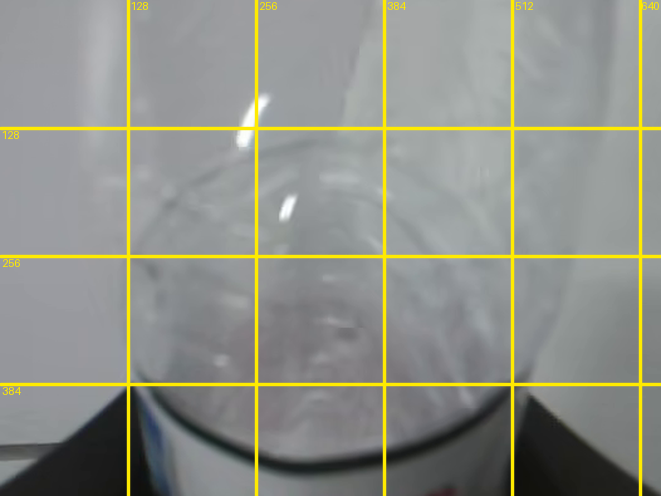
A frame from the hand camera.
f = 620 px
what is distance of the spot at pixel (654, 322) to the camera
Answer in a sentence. Measured from the camera, the spot at pixel (654, 322) is 20.7 centimeters away.
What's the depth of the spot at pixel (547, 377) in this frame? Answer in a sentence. Along the camera's viewing axis, the spot at pixel (547, 377) is 24.6 centimeters out.
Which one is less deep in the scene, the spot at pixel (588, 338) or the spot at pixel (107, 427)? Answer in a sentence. Out of the spot at pixel (588, 338) and the spot at pixel (107, 427), closest to the camera is the spot at pixel (107, 427).
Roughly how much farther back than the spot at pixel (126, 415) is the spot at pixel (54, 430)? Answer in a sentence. The spot at pixel (54, 430) is farther from the camera than the spot at pixel (126, 415) by 23.8 centimeters.
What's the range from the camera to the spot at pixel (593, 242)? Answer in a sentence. The photo places the spot at pixel (593, 242) at a depth of 23.3 centimeters.
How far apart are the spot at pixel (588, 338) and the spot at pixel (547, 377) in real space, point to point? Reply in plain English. Straight-line distance, the spot at pixel (588, 338) to the spot at pixel (547, 377): 2.6 centimeters.
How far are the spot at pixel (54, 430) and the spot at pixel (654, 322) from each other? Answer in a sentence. Between the spot at pixel (54, 430) and the spot at pixel (654, 322), the distance is 28.4 centimeters.
